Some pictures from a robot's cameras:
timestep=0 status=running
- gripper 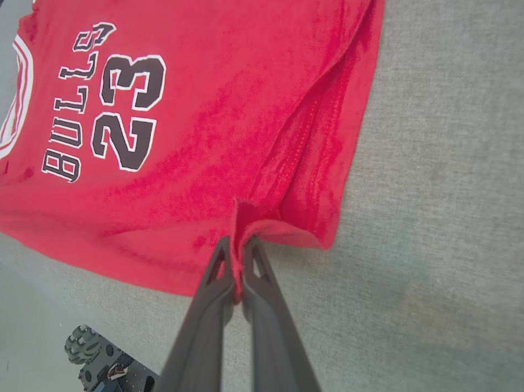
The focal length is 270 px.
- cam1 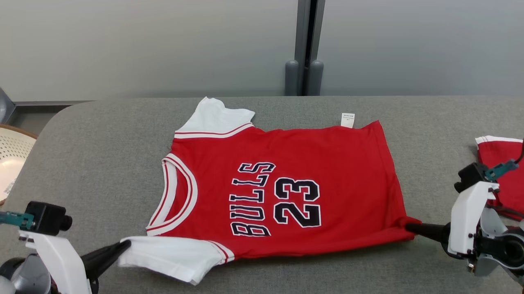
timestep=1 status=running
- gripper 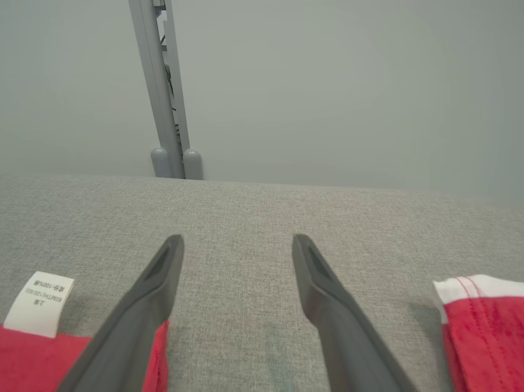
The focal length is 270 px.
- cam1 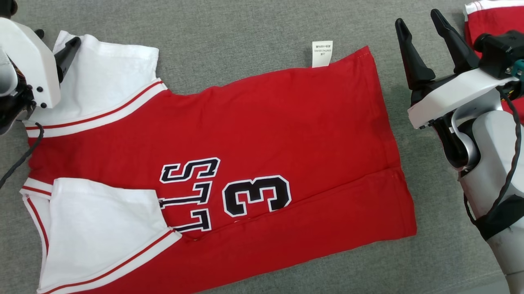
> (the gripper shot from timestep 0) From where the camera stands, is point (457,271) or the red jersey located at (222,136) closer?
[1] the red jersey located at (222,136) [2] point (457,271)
2
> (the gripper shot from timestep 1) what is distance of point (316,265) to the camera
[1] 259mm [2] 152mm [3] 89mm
3
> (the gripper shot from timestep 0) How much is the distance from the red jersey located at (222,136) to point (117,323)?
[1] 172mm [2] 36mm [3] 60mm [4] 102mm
1
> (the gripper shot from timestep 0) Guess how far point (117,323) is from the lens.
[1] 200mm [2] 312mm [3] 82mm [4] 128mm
1
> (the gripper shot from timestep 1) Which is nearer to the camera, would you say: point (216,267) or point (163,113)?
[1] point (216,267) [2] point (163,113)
1
